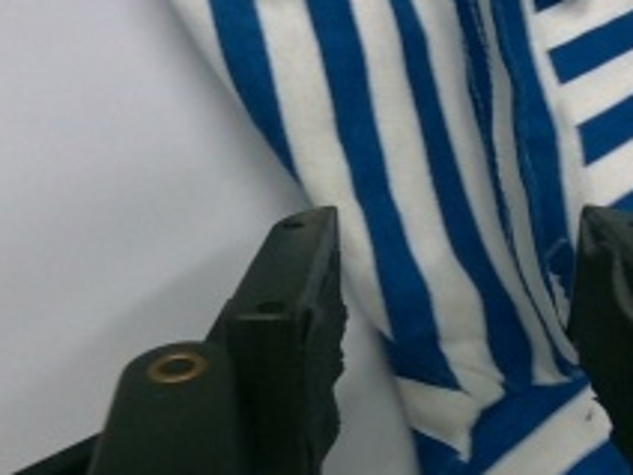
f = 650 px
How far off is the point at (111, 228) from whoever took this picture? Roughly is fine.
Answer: 135 millimetres from the camera.
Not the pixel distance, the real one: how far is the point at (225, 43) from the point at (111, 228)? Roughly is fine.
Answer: Somewhere around 43 millimetres.
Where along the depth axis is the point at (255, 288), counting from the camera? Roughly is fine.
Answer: Approximately 83 millimetres.
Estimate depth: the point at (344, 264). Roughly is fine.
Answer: The point at (344, 264) sits about 125 millimetres away.
